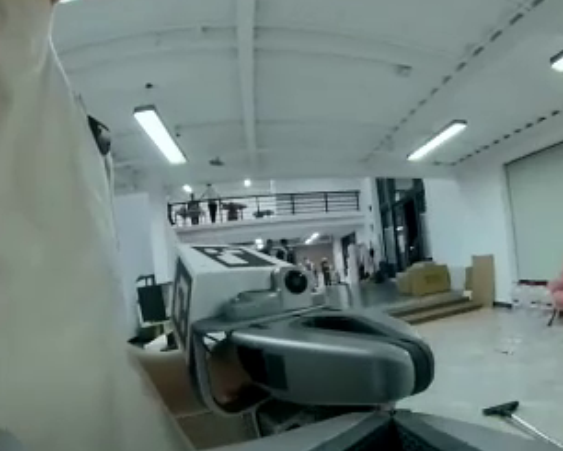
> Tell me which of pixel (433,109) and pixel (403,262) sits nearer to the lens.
pixel (433,109)
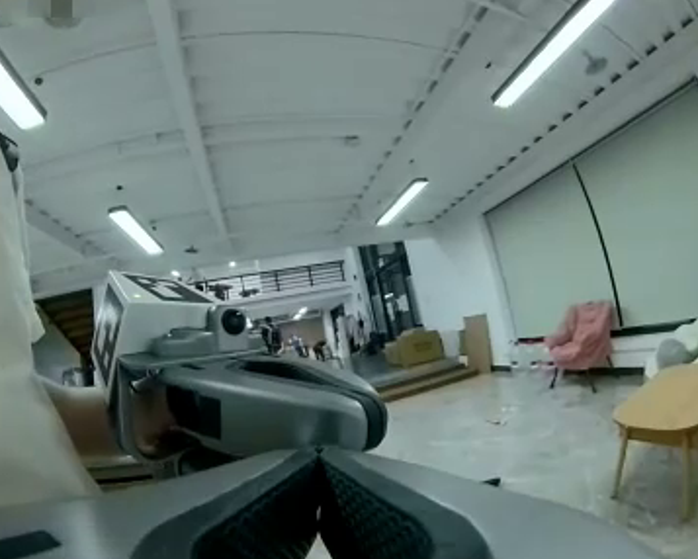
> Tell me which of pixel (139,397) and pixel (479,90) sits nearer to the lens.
pixel (139,397)
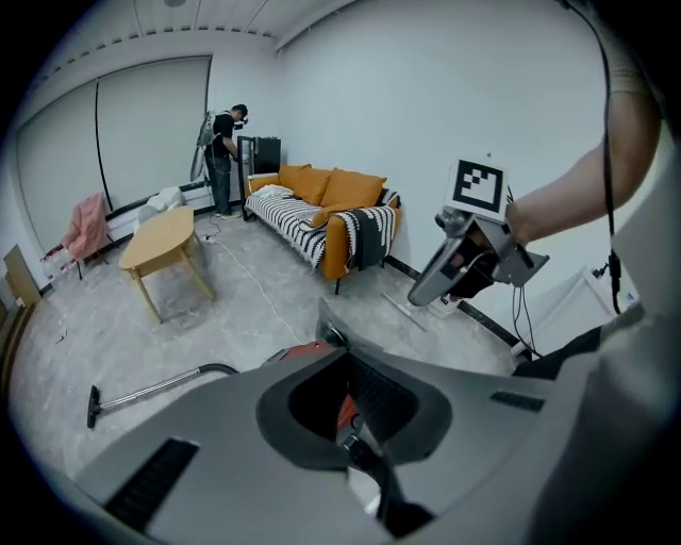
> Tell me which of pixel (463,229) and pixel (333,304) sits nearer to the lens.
pixel (463,229)
